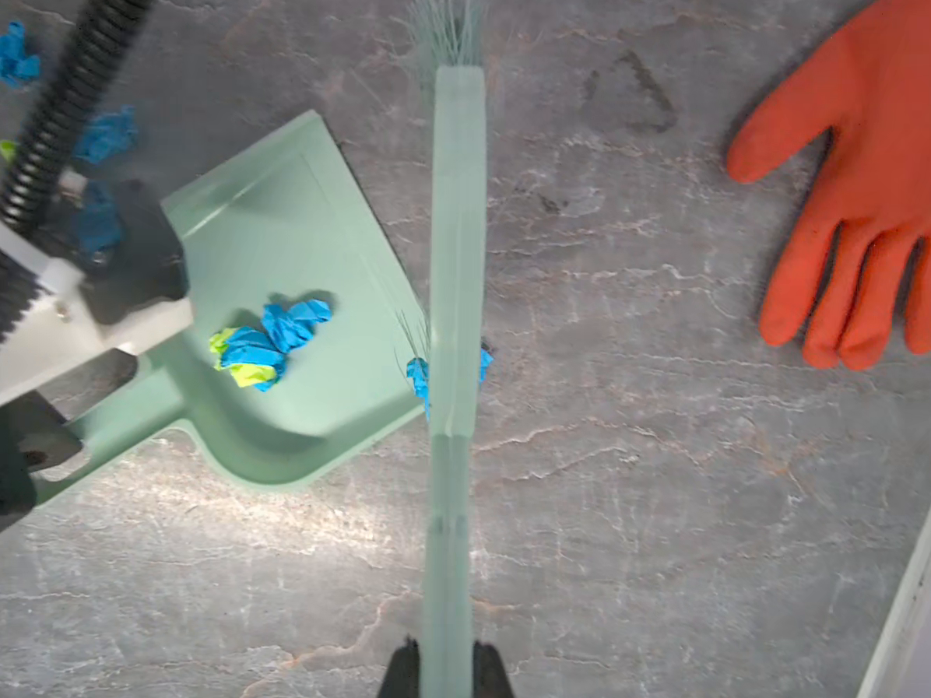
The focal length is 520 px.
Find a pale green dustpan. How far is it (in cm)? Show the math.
Position in the image: (272, 223)
Opposite edges: (77, 437), (389, 247)
Apparent size = √((389 - 77)² + (437 - 247)²) = 365 px
Actual size ≈ 17.0 cm
Depth = focal length × actual size / apparent size = 520 × 17.0 / 365 = 24.2 cm
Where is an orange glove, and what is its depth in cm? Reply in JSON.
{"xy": [906, 83], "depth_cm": 24.4}
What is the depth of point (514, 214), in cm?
26.9
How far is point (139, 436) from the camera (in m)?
0.250
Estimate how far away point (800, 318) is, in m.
0.272
